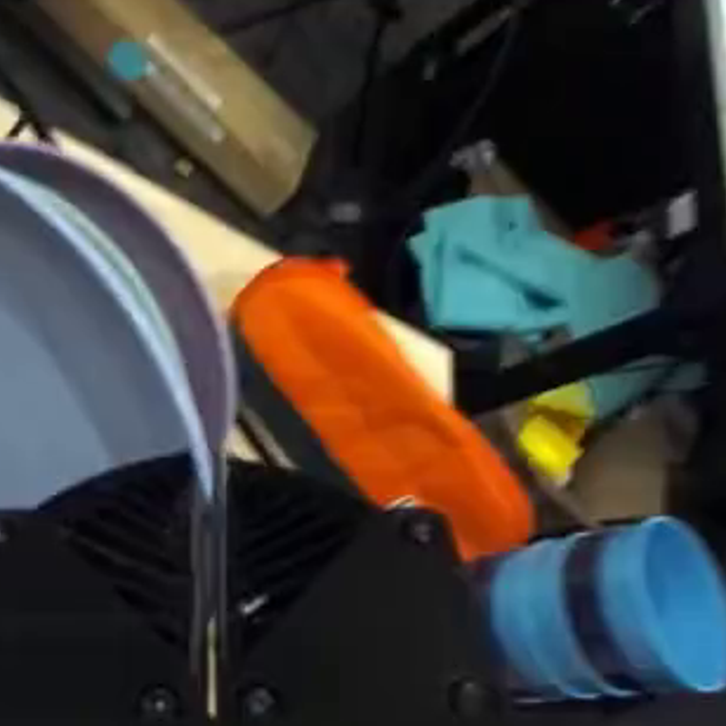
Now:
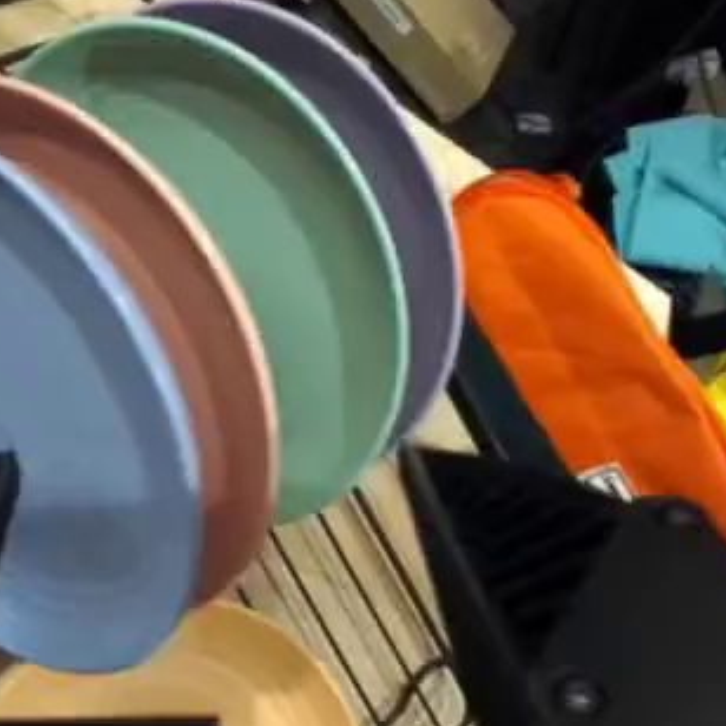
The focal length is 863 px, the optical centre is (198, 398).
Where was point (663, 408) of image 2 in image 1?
[438, 443]
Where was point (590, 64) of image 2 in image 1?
[387, 157]
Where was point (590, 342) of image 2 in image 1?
[372, 394]
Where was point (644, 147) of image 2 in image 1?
[439, 227]
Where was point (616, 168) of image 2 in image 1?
[418, 247]
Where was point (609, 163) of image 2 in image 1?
[412, 243]
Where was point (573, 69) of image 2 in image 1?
[373, 162]
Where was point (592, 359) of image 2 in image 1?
[376, 408]
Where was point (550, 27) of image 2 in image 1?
[348, 127]
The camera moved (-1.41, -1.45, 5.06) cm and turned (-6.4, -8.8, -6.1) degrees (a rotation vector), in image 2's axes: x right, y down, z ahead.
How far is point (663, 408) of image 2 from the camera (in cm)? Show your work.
Match in image 1: (438, 443)
Lens distortion: small
With the camera's turn undone = (438, 443) rotated by (6.4, 8.8, 6.1) degrees = (586, 380)
Parallax in x = 586 − 663 = -77 px
Pixels from centre = 586 − 198 = 388 px
Depth = (focal length × move right − pixels from centre × move ahead) / parallax = (863 × (-1.41) − 388 × 5.06) / (-77) = (-1216.83 − 1963.28) / (-77) = -3180.11 / (-77) = 41.3 cm
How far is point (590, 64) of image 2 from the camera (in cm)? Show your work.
Match in image 1: (387, 157)
Lens distortion: small
With the camera's turn undone = (387, 157) rotated by (6.4, 8.8, 6.1) degrees = (575, 65)
Parallax in x = 575 − 590 = -15 px
Pixels from centre = 575 − 198 = 377 px
Depth = (focal length × move right − pixels from centre × move ahead) / parallax = (863 × (-1.41) − 377 × 5.06) / (-15) = (-1216.83 − 1907.62) / (-15) = -3124.45 / (-15) = 208.3 cm
